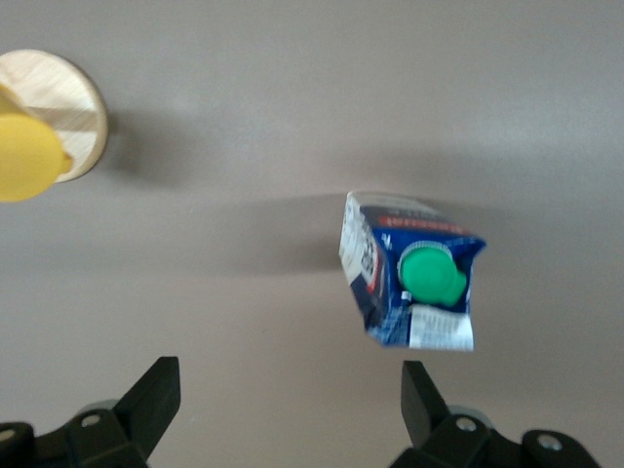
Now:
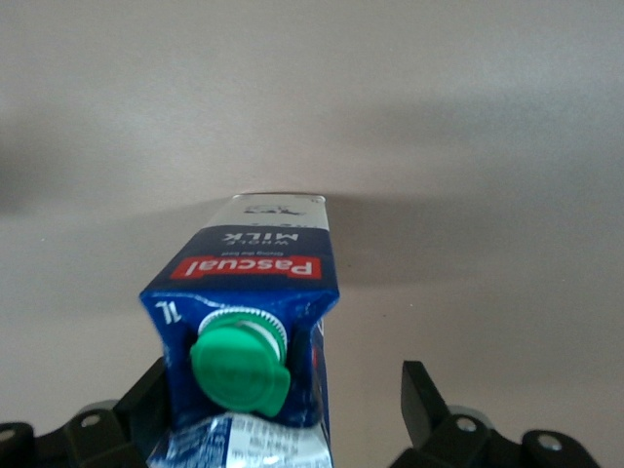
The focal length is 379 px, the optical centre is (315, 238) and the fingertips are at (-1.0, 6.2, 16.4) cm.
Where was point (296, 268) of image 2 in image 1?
[453, 229]
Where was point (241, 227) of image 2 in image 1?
[394, 207]
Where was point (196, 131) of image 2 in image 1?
[328, 141]
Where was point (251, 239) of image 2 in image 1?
[409, 215]
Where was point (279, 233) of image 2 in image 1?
[421, 213]
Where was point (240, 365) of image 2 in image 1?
[435, 272]
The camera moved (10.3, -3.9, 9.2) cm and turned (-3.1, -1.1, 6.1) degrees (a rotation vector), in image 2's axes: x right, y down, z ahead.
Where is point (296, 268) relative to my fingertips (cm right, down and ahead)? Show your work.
In image 1: (453, 229)
Lens distortion: small
Without the rotation = (453, 229) rotated by (3.1, 1.1, -6.1) degrees = (459, 193)
Shift in x = 459 - 296 = 163 px
Pixels from centre = 459 - 315 = 144 px
Depth = (focal length * move right - pixels from centre * move ahead) / shift = (379 * 10.3 - 144 * 9.2) / 163 = (3903.7 - 1324.8) / 163 = 2578.9 / 163 = 15.8 cm
Right of the camera = (x - centre x) * depth / focal length = (296 - 315) * 15.8 / 379 = -0.8 cm
Down from the camera = (y - centre y) * depth / focal length = (268 - 238) * 15.8 / 379 = 1.3 cm
Offset = (right, down, depth) - fingertips = (-0.8, 1.3, 15.8) - (-1.0, 6.2, 16.4) = (0.2, -4.9, -0.6) cm
Would the fingertips close on that exact spot? no
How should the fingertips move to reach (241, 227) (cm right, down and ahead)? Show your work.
In image 1: (394, 207)
Lens distortion: small
Without the rotation = (394, 207) rotated by (3.1, 1.1, -6.1) degrees = (397, 177)
Shift in x = 397 - 241 = 156 px
Pixels from centre = 397 - 315 = 82 px
Depth = (focal length * move right - pixels from centre * move ahead) / shift = (379 * 10.3 - 82 * 9.2) / 156 = (3903.7 - 754.4) / 156 = 3149.3 / 156 = 20.2 cm
Right of the camera = (x - centre x) * depth / focal length = (241 - 315) * 20.2 / 379 = -3.9 cm
Down from the camera = (y - centre y) * depth / focal length = (227 - 238) * 20.2 / 379 = -0.6 cm
Offset = (right, down, depth) - fingertips = (-3.9, -0.6, 20.2) - (-1.0, 6.2, 16.4) = (-2.9, -6.8, 3.8) cm
Would the fingertips close on that exact spot? no
